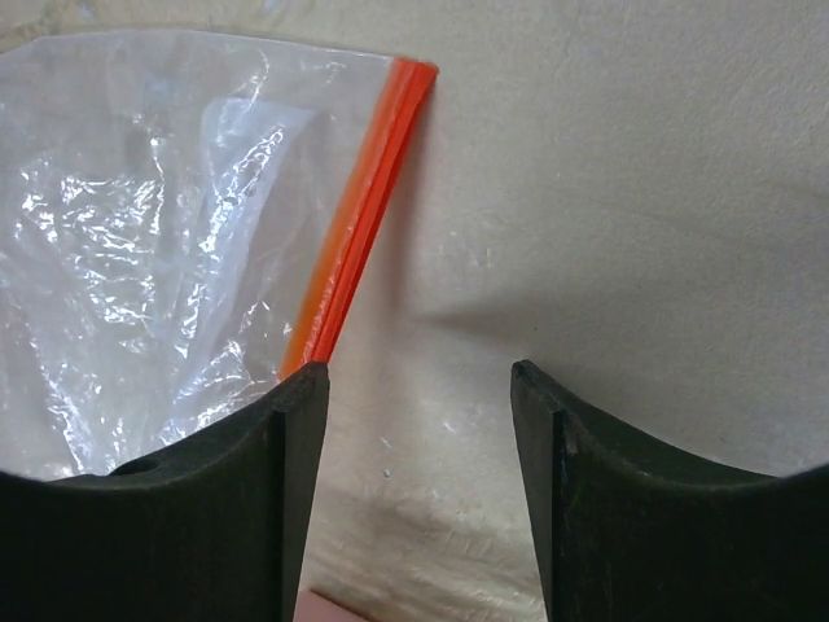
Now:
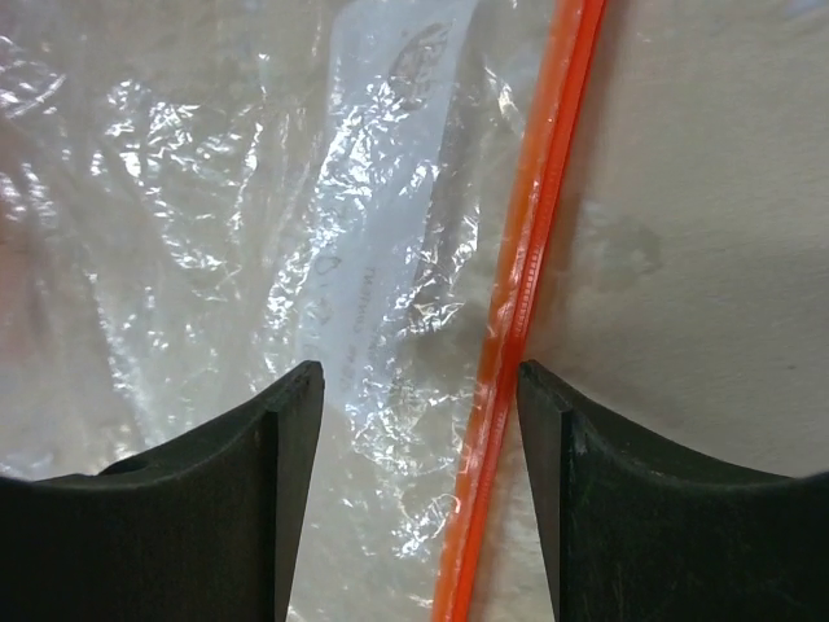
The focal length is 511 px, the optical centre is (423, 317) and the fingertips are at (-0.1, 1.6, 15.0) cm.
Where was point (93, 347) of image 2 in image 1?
[34, 390]
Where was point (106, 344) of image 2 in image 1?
[46, 386]
